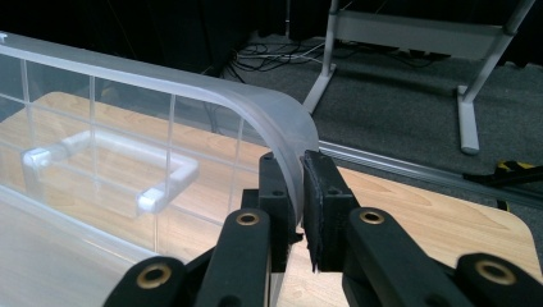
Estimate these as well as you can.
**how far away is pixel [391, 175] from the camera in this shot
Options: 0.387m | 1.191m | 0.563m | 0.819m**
1.191m

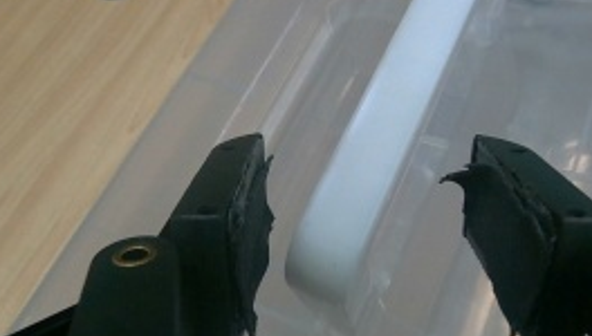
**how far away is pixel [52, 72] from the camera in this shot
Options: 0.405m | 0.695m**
0.405m

